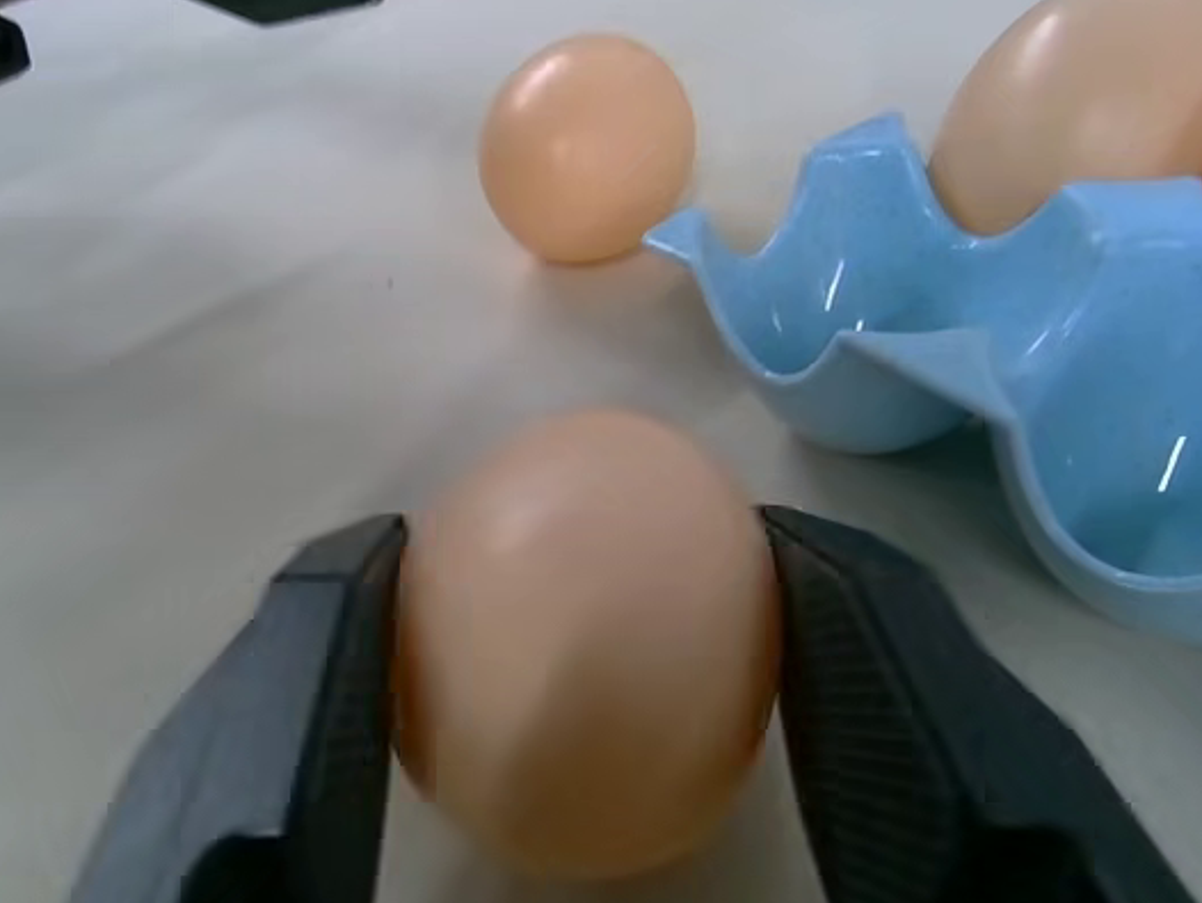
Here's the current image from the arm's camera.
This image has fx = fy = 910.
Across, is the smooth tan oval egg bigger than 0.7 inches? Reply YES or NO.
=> YES.
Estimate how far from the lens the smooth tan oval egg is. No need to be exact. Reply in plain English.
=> Roughly 3 inches.
